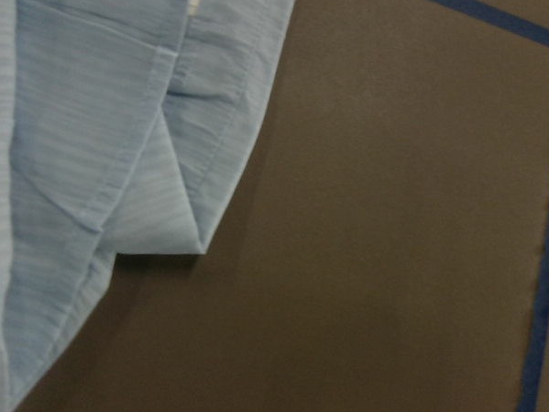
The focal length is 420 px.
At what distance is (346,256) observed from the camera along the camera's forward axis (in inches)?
7.29

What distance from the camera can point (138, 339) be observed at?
16.5 cm

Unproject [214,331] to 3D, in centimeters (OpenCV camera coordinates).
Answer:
(-2.4, 5.0, 17.0)

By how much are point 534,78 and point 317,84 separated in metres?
0.12

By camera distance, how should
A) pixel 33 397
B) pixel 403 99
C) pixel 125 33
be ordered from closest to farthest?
pixel 33 397, pixel 125 33, pixel 403 99

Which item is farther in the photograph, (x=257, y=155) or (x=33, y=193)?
(x=257, y=155)

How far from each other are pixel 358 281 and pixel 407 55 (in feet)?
0.37

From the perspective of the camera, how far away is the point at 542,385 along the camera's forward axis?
0.19m

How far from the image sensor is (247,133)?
18.2 cm

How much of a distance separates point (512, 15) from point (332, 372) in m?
0.20

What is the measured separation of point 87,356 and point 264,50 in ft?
0.48

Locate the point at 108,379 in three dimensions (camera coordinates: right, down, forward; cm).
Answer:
(-6.3, 6.6, 16.0)

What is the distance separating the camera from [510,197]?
20.6cm

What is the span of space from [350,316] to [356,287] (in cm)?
1.2

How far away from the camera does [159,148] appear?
0.17 metres

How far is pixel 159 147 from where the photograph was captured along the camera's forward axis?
0.565ft

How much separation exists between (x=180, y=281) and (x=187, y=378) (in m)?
0.04

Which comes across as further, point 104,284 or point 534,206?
point 534,206

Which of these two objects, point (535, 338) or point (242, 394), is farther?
point (535, 338)

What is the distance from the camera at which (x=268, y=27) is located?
0.633 feet

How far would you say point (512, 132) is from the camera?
0.695 ft

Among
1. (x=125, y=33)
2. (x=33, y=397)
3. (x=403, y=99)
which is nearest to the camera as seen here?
(x=33, y=397)

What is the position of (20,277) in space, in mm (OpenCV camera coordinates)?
(-94, 26, 157)
